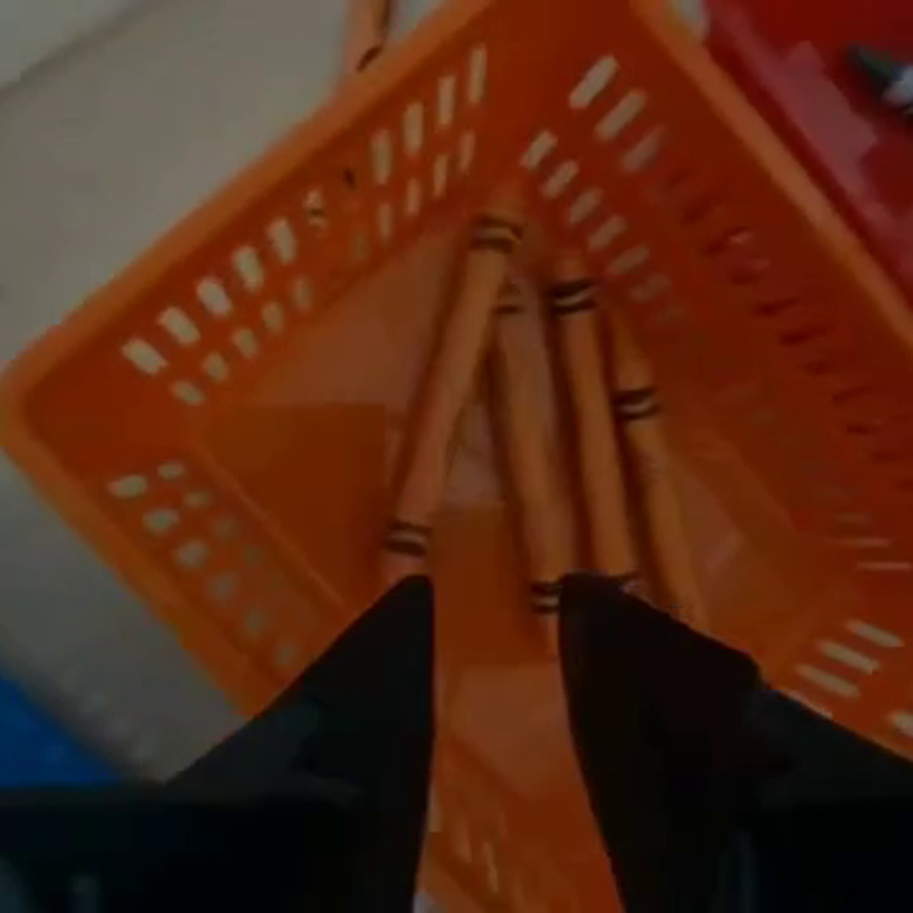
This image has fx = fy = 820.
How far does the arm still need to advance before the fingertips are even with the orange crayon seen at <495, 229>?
74 mm more.
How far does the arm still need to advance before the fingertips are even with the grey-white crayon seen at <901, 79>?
100 mm more.
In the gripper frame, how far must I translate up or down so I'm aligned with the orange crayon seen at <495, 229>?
The up/down move of the end effector in its own frame that lines it up with the orange crayon seen at <495, 229> is 43 mm up.
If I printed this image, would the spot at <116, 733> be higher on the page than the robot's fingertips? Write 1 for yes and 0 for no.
0.
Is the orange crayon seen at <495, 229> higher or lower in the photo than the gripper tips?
In the photo, the orange crayon seen at <495, 229> appears higher than the gripper tips.
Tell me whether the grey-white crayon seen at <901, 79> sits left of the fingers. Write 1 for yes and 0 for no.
0
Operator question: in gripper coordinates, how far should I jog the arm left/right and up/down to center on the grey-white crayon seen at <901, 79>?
It's 92 mm to the right and 74 mm up.
